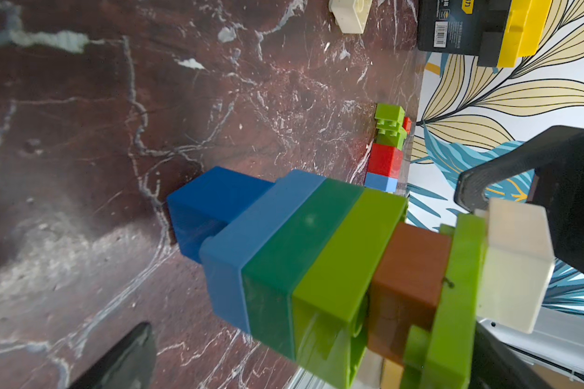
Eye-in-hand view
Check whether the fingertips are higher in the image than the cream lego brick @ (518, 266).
no
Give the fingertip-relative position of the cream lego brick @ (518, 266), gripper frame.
right by 75 mm, up by 6 mm, forward by 19 mm
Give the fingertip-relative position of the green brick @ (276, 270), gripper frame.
left by 9 mm, up by 12 mm, forward by 12 mm
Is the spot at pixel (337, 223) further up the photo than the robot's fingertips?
yes
